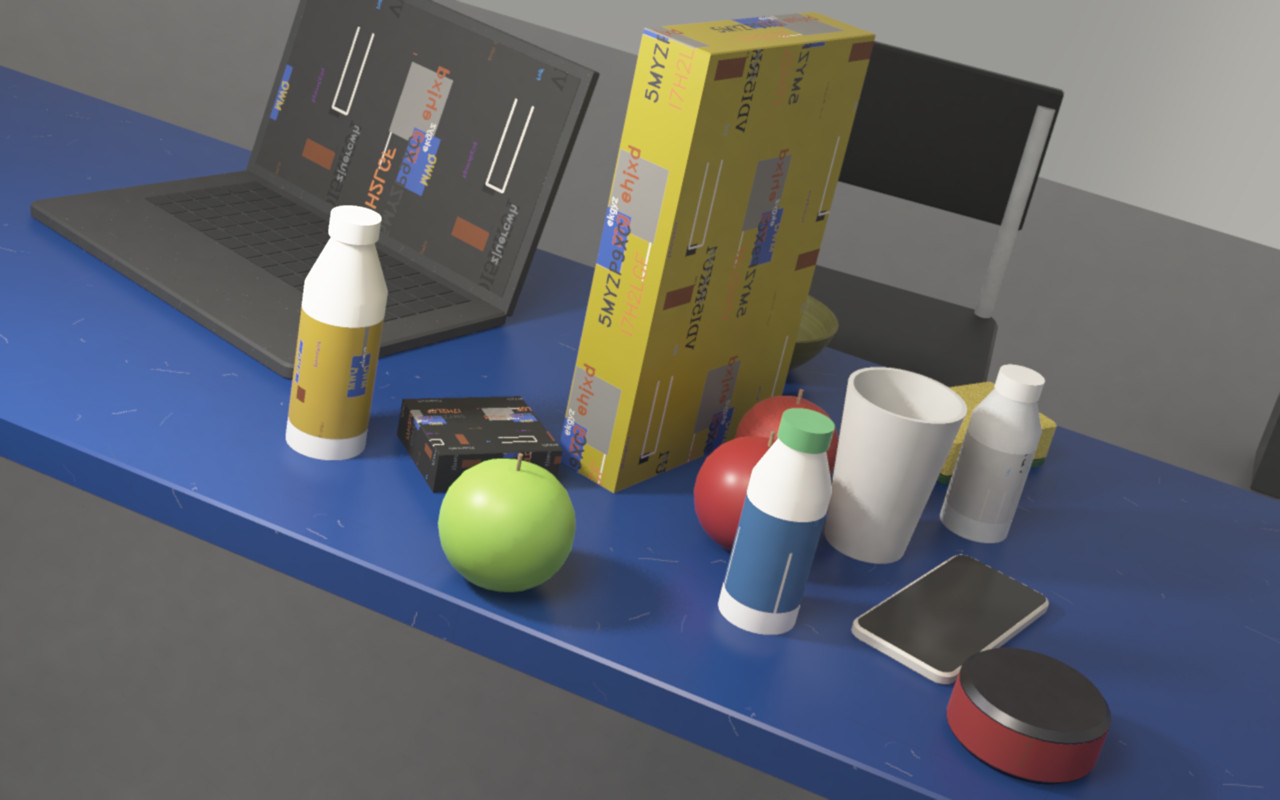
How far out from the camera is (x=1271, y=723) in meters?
1.027

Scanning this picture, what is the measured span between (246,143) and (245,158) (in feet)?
9.247

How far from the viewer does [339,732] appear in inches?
89.72

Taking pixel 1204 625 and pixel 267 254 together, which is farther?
pixel 267 254

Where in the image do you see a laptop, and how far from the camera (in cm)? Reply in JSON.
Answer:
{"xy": [377, 141], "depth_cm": 139.9}

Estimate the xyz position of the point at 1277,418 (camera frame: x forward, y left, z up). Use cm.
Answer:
(352.5, -130.7, -3.8)

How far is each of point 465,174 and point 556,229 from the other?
9.248 feet

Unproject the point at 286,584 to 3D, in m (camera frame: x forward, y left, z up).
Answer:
(2.565, 0.527, -0.275)

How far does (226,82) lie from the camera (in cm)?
466.7

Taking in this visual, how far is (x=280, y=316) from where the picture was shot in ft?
4.046

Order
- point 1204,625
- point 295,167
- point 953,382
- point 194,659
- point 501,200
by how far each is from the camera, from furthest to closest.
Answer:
point 953,382, point 194,659, point 295,167, point 501,200, point 1204,625

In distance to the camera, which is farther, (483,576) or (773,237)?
(773,237)

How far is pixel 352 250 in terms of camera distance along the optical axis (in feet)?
3.401

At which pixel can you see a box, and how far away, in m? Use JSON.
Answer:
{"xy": [472, 436], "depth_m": 1.092}

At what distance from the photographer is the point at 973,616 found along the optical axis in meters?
1.054

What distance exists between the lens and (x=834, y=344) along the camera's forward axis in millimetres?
2612

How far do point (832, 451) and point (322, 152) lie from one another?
0.546 metres

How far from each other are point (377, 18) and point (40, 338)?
0.411m

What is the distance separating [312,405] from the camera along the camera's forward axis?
42.11 inches
